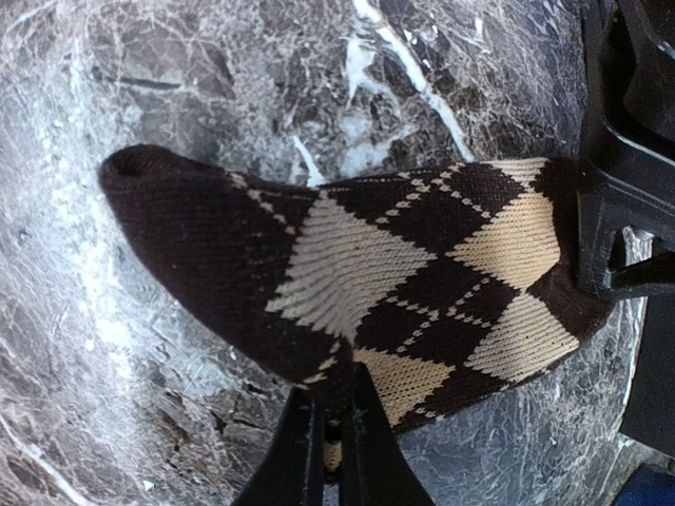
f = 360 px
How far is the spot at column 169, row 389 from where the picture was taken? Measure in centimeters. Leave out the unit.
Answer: 8.7
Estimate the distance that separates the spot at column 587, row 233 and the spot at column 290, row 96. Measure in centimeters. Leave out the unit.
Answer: 8.9
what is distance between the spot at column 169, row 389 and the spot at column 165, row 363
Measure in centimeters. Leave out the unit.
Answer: 0.8
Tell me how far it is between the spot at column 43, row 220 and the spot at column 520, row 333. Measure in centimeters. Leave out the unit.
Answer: 14.1
